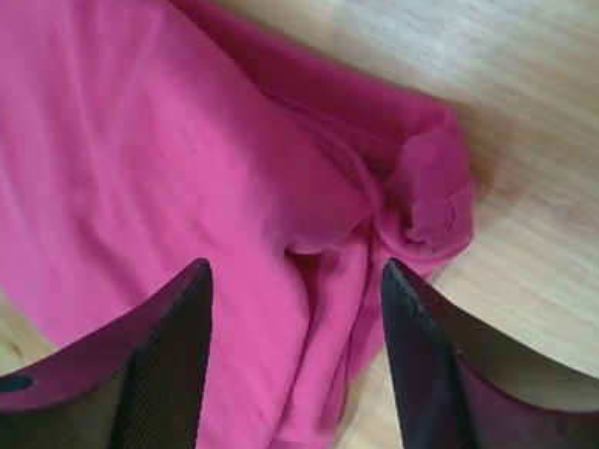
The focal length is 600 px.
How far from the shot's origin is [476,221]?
0.575 feet

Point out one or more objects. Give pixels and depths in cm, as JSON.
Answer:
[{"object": "shirt", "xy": [124, 133], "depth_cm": 19.7}]

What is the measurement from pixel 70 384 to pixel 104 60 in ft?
0.465

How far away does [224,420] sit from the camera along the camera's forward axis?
10.42 inches

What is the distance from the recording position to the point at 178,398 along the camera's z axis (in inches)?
4.10

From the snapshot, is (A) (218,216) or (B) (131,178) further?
(B) (131,178)

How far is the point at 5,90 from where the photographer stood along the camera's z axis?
22.6 cm

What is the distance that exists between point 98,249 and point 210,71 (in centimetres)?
10.0

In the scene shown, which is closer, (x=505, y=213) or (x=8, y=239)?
(x=505, y=213)

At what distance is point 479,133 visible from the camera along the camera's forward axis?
0.162 m

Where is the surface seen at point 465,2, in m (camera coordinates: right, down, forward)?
(0.042, -0.056, 0.147)

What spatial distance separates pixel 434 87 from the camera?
163 mm

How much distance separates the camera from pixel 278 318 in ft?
0.663

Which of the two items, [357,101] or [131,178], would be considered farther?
[131,178]

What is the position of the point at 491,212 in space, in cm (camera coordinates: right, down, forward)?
(5.5, -0.4, 17.1)

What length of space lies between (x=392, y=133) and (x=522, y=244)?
49mm

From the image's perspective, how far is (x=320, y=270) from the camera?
18.6cm
